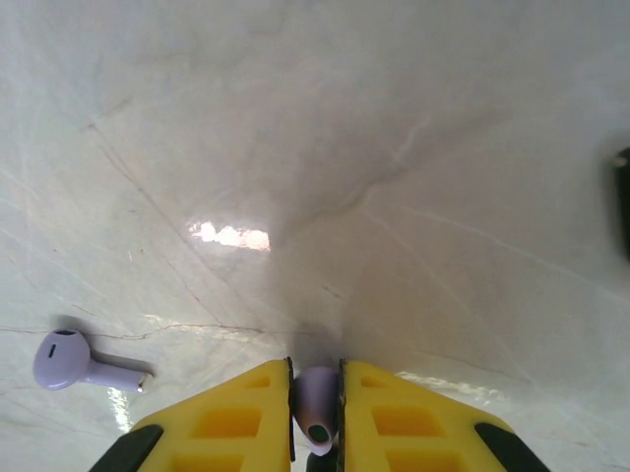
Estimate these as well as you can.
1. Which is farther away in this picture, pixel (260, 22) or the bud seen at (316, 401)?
My answer is the bud seen at (316, 401).
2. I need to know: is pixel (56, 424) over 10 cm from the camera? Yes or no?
yes
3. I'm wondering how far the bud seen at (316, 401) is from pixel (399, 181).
I'd say 4.9 cm.
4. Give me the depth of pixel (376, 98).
6.3 cm.
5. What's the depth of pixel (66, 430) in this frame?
I'd say 14.7 cm.
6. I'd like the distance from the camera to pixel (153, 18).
Maybe 6.4 cm.
